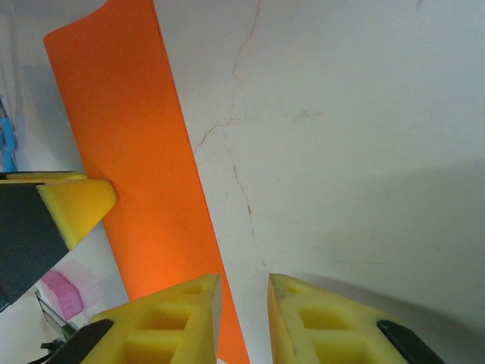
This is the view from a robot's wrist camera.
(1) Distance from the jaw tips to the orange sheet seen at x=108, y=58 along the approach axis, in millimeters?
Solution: Around 92 mm forward.
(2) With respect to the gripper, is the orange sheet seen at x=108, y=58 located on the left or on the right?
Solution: Left, as far as I can tell.
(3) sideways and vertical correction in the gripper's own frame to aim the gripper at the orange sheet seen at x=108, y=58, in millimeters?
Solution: Shift 69 mm left and 61 mm up.
